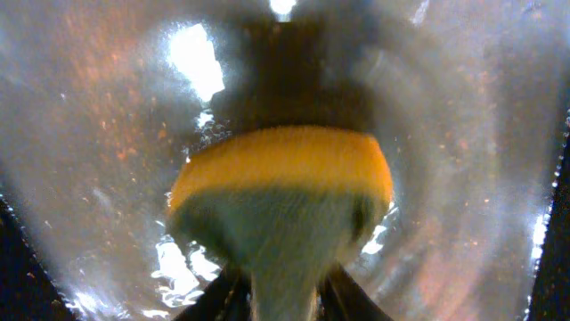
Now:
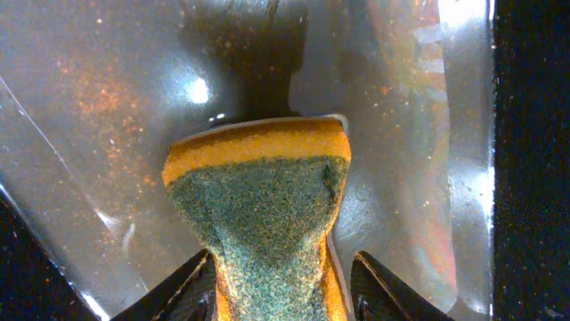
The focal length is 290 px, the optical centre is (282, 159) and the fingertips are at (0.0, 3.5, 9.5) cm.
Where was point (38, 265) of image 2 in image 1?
[21, 258]
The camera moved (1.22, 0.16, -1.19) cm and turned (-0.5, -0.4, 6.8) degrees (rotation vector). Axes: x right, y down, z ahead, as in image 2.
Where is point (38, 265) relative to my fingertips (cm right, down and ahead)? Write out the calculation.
In image 1: (21, 258)
Lens distortion: small
With the camera's turn undone = (21, 258) rotated by (0.5, 0.4, -6.8) degrees = (39, 284)
Parallax in y = 284 - 265 = 19 px
Pixels from centre = 284 - 159 = 125 px
Depth = (focal length * move down - pixels from centre * move ahead) / parallax = (290 * 0.16 - 125 * (-1.19)) / 19 = (46.4 - (-148.75)) / 19 = 195.15 / 19 = 10.3 cm
Right of the camera = (x - centre x) * depth / focal length = (38 - 282) * 10.3 / 290 = -8.7 cm
Down from the camera = (y - centre y) * depth / focal length = (265 - 159) * 10.3 / 290 = 3.8 cm
From the fingertips = (right, down, depth) - fingertips = (-8.7, 3.8, 10.3) - (0.0, 3.5, 9.5) = (-8.7, 0.3, 0.8) cm
Between the fingers? no
